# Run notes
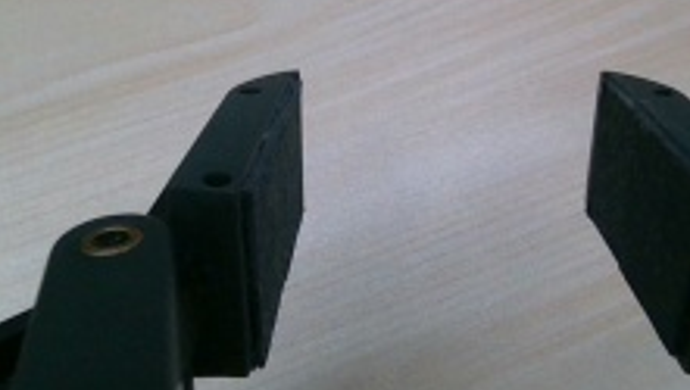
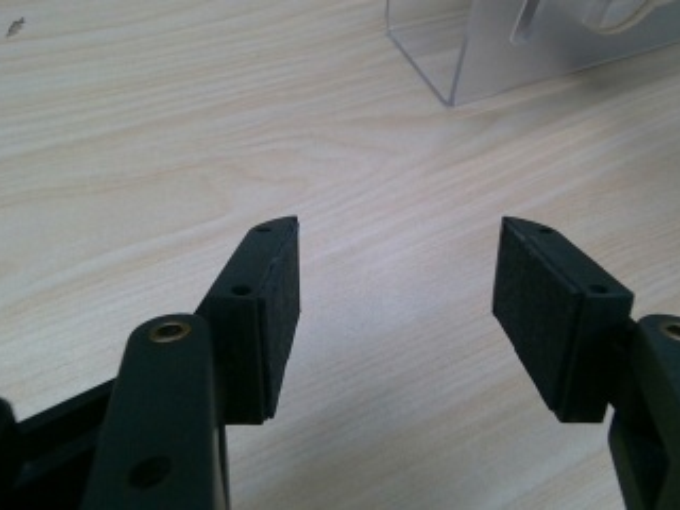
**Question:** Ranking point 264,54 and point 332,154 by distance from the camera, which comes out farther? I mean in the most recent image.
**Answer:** Point 264,54

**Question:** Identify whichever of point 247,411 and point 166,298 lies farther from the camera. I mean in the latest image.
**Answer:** Point 166,298

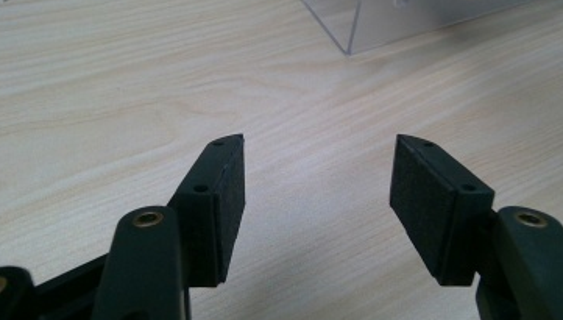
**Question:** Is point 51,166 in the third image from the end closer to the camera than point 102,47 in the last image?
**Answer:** Yep

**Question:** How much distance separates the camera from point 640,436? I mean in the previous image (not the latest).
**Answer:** Approximately 6.6 centimetres

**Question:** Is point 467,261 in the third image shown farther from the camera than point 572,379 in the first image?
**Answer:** Nope

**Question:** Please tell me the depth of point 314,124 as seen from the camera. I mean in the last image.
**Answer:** Approximately 17.3 centimetres

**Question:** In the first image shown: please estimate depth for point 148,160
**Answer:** Approximately 16.2 centimetres

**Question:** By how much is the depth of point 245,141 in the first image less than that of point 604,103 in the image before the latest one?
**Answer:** 12.7 centimetres

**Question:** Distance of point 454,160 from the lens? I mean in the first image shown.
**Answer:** Approximately 16.0 centimetres

